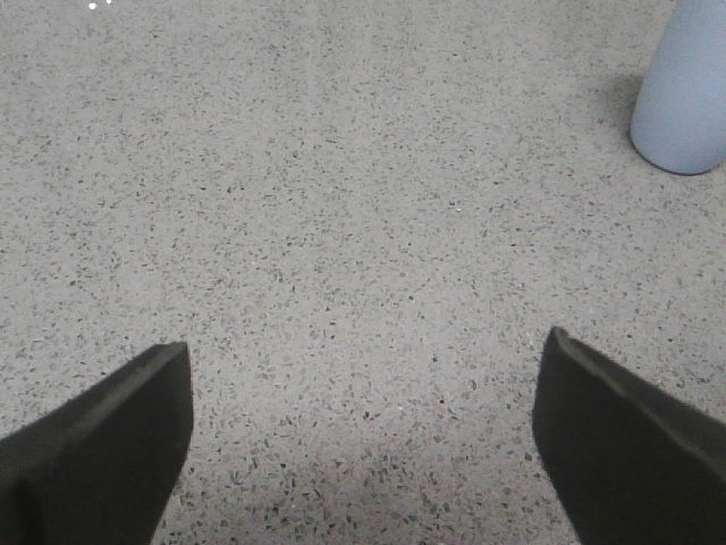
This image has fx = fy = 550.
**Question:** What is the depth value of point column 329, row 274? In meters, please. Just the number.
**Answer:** 0.278

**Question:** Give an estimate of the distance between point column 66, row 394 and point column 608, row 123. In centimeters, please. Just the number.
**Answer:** 33.6

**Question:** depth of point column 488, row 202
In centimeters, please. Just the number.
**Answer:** 31.1

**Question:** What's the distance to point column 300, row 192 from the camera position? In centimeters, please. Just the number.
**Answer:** 30.8

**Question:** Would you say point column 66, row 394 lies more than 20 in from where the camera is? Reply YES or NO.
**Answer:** NO

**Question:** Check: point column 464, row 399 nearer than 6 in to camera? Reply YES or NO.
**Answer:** NO

